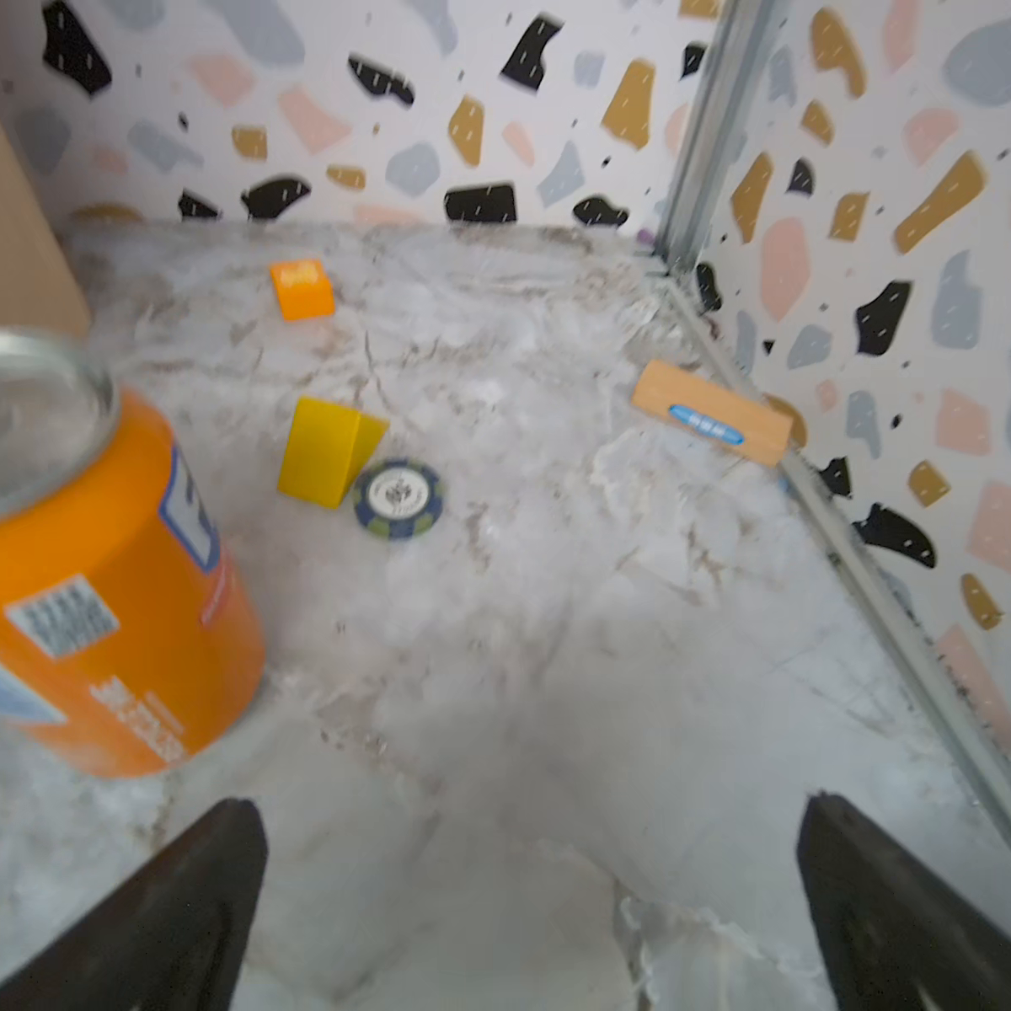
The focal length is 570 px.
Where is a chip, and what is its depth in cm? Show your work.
Pixel: (398, 496)
Edges: (355, 515), (442, 481)
Size in pixels = sqrt((442 - 355)**2 + (515 - 481)**2) = 93 px
Real size ~ 4.2 cm
Distance from the camera = focal length * real size / size in pixels = 570 * 4.2 / 93 = 25.7 cm
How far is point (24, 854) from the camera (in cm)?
16.6
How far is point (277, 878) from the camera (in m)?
0.17
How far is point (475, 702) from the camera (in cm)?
21.3
